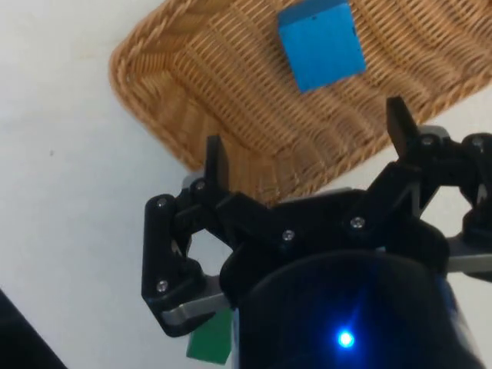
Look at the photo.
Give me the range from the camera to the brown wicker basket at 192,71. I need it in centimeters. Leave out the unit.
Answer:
39.9
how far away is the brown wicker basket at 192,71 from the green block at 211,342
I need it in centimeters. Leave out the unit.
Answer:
31.8
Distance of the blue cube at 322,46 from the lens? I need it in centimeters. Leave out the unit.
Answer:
32.9
